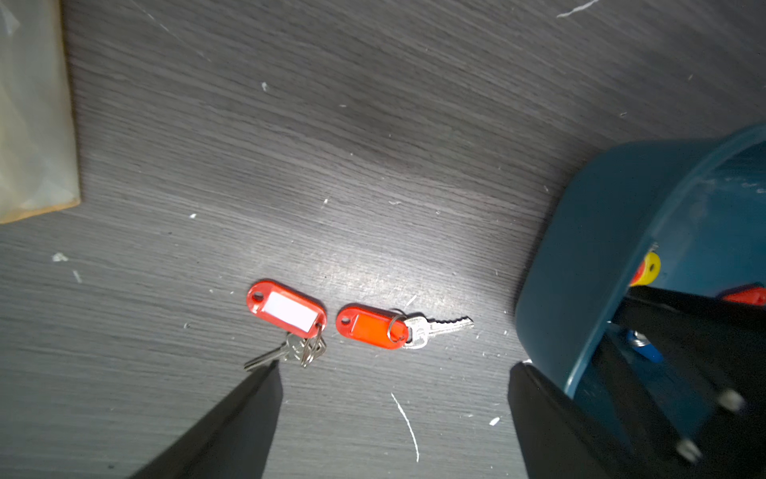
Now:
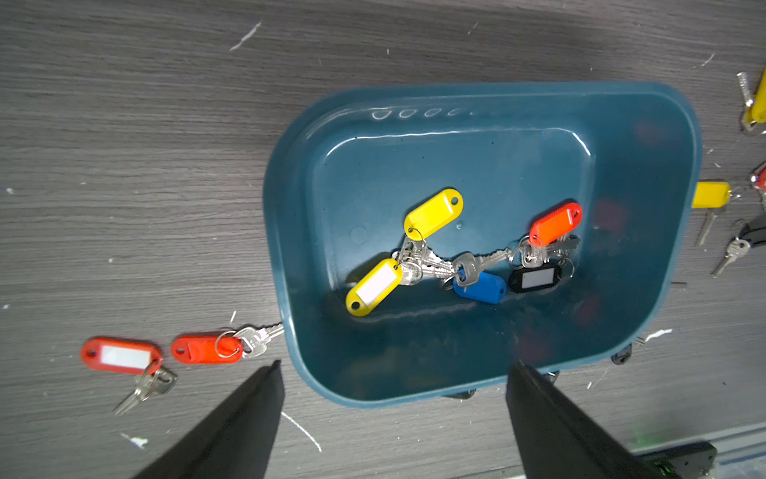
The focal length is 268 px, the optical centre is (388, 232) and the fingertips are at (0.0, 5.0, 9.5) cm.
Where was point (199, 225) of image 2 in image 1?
[430, 194]
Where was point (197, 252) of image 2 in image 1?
[413, 221]
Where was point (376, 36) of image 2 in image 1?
[688, 56]
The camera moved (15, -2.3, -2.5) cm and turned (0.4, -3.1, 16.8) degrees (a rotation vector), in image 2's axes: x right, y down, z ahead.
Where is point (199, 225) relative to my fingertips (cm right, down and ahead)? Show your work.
In image 1: (430, 194)
Lens distortion: small
Corrected for the turn = (430, 194) rotated by (-0.4, 3.1, -16.8) degrees = (432, 183)
Parallax in x = 432 - 199 = 233 px
Pixels from centre = 432 - 388 = 44 px
Depth = (focal length * move right - pixels from centre * move ahead) / parallax = (268 * 15 - 44 * (-2.5)) / 233 = (4020 - (-110)) / 233 = 4130 / 233 = 17.7 cm
Right of the camera = (x - centre x) * depth / focal length = (199 - 388) * 17.7 / 268 = -12.5 cm
Down from the camera = (y - centre y) * depth / focal length = (225 - 232) * 17.7 / 268 = -0.5 cm
Offset = (right, down, depth) - fingertips = (-12.5, -0.5, 17.7) - (0.0, 5.0, 9.5) = (-12.5, -5.5, 8.2) cm
Between the fingers? no
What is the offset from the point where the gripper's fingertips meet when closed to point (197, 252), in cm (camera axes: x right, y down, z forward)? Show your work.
In image 1: (413, 221)
Lens distortion: small
Corrected for the turn = (413, 221) rotated by (-0.4, 3.1, -16.8) degrees = (423, 214)
Parallax in x = 423 - 197 = 226 px
Pixels from centre = 423 - 388 = 35 px
Depth = (focal length * move right - pixels from centre * move ahead) / parallax = (268 * 15 - 35 * (-2.5)) / 226 = (4020 - (-87.5)) / 226 = 4107.5 / 226 = 18.2 cm
Right of the camera = (x - centre x) * depth / focal length = (197 - 388) * 18.2 / 268 = -13.0 cm
Down from the camera = (y - centre y) * depth / focal length = (252 - 232) * 18.2 / 268 = 1.4 cm
Offset = (right, down, depth) - fingertips = (-13.0, 1.4, 18.2) - (0.0, 5.0, 9.5) = (-13.0, -3.6, 8.7) cm
Between the fingers? no
